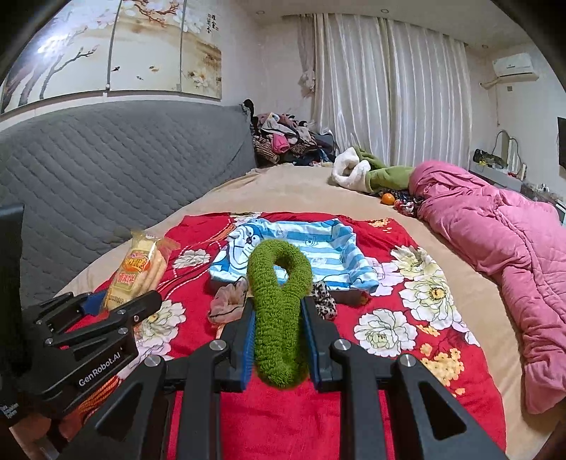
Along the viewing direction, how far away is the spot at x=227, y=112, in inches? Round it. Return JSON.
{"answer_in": 57}

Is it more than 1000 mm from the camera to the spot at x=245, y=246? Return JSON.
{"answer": false}

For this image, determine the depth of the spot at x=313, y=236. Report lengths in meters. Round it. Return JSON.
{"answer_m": 0.59}

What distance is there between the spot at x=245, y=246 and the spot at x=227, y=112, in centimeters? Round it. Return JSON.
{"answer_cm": 141}

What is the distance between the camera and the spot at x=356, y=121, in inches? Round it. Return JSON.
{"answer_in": 86}

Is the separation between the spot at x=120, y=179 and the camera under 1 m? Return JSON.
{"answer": true}

